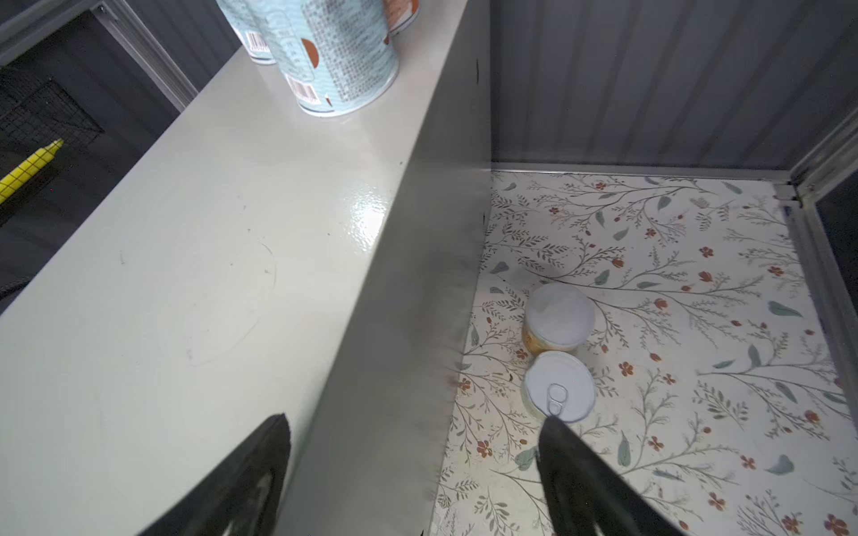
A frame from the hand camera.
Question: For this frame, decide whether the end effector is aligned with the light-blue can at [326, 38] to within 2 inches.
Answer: Nope.

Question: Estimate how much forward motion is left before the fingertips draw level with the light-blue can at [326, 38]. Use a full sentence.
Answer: The axial distance from the jaws to the light-blue can at [326, 38] is 13 centimetres.

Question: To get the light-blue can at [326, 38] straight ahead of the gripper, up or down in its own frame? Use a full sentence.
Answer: To aim directly at the light-blue can at [326, 38], the end effector must shift, in its own frame, up.

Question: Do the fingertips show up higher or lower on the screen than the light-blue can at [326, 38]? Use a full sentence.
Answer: In the picture, the fingertips appear lower than the light-blue can at [326, 38].

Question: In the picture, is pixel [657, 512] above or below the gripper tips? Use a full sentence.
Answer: In the picture, pixel [657, 512] is below the gripper tips.

